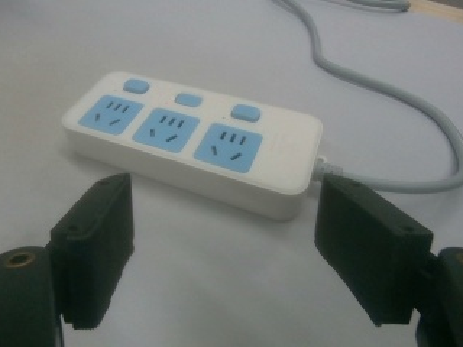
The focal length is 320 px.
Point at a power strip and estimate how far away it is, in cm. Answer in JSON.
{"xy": [226, 146], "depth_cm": 19.2}
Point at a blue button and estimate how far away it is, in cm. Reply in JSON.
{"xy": [246, 112], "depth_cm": 20.8}
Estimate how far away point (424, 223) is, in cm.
19.0
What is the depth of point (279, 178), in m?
0.18
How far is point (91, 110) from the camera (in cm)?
21.7
